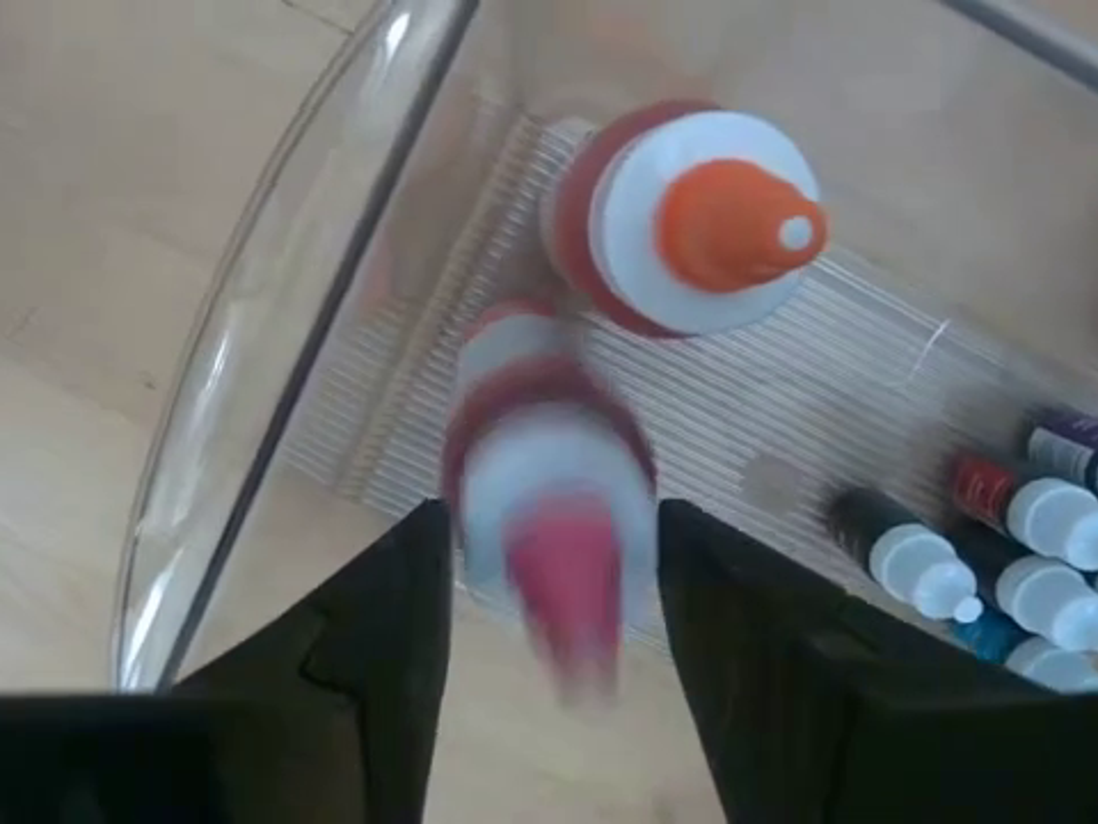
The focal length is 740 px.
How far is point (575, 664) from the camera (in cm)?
8.5
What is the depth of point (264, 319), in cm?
19.2
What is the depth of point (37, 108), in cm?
17.9
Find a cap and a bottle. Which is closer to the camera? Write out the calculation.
Cap: pixel (563, 557), depth ≈ 9.2 cm
Bottle: pixel (1037, 506), depth ≈ 17.0 cm
Depths: 9.2 < 17.0
Closer to the camera: cap
